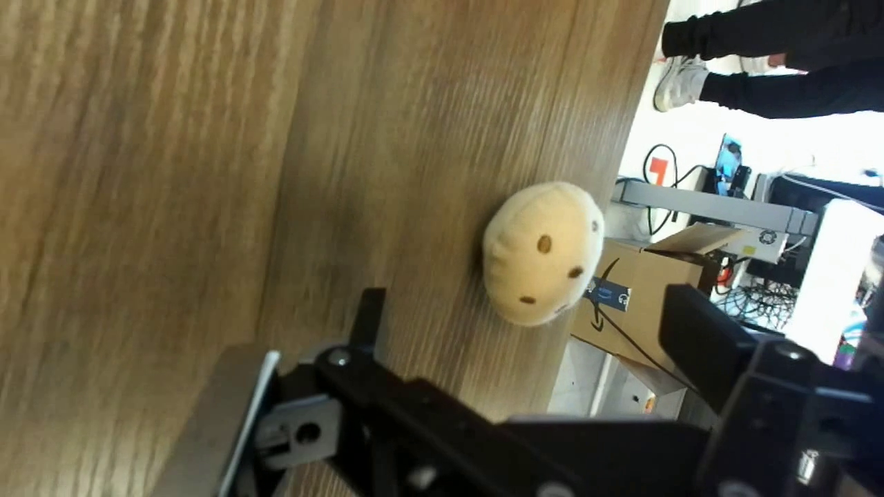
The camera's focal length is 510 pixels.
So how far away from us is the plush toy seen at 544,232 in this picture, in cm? Maybe 16.6 cm.
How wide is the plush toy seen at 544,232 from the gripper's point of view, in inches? Probably around 1.6 in.
